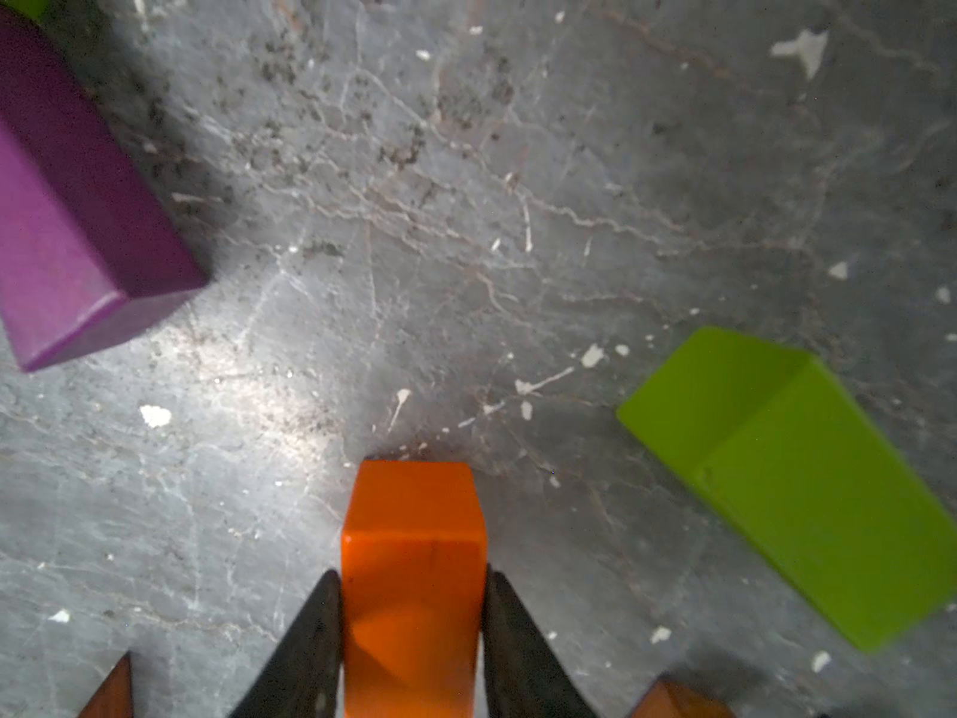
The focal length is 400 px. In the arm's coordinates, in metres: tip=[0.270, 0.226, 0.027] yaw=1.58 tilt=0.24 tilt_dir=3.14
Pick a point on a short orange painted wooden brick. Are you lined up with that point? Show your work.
Short orange painted wooden brick: at (413, 522)
Going straight down, the gripper lands at: (422, 589)
Gap right in the picture ≈ -0.002 m
Gap up in the picture ≈ 0.022 m
Picture right, in the arm's axes = (cos(yaw), sin(yaw)) = (cos(1.58), sin(1.58)) = (-0.009, 1.000)
Picture up, in the arm's axes = (-sin(yaw), cos(yaw)) = (-1.000, -0.009)
Move = gap right × picture right + gap up × picture up = -0.002 × (-0.009, 1.000) + 0.022 × (-1.000, -0.009) = (-0.022, -0.002) m
Goal = tip + move = (0.270, 0.226) + (-0.022, -0.002) = (0.248, 0.224) m
Distance to move = √((-0.022)² + (-0.002)²) = 0.022 m
Lined up (within 0.02 m)? 0.022 ≥ 0.02, so no
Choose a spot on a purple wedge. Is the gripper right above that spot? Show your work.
Purple wedge: at (52, 186)
Going straight down, the gripper lands at: (422, 589)
Gap right in the picture ≈ -0.062 m
Gap up in the picture ≈ 0.081 m
Picture right, in the arm's axes = (cos(yaw), sin(yaw)) = (cos(1.58), sin(1.58)) = (-0.009, 1.000)
Picture up, in the arm's axes = (-sin(yaw), cos(yaw)) = (-1.000, -0.009)
Move = gap right × picture right + gap up × picture up = -0.062 × (-0.009, 1.000) + 0.081 × (-1.000, -0.009) = (-0.080, -0.063) m
Goal = tip + move = (0.270, 0.226) + (-0.080, -0.063) = (0.190, 0.163) m
Distance to move = √((-0.080)² + (-0.063)²) = 0.102 m
Lined up (within 0.02 m)? 0.102 ≥ 0.02, so no
